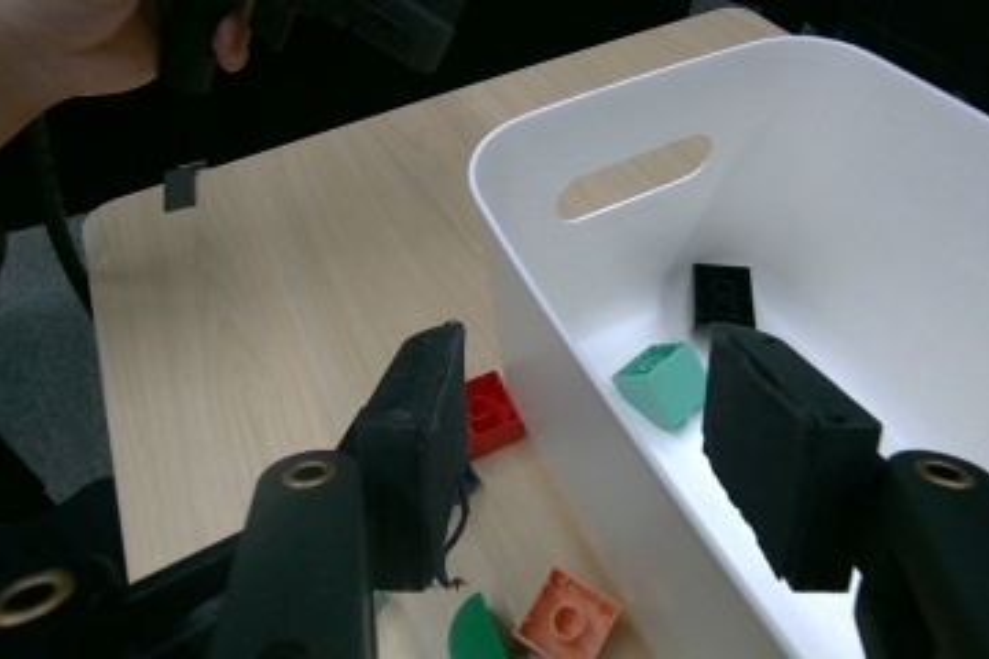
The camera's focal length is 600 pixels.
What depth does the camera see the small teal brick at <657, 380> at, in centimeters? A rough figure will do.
The camera is 29 cm from the small teal brick at <657, 380>.
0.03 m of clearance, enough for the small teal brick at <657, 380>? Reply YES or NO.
NO
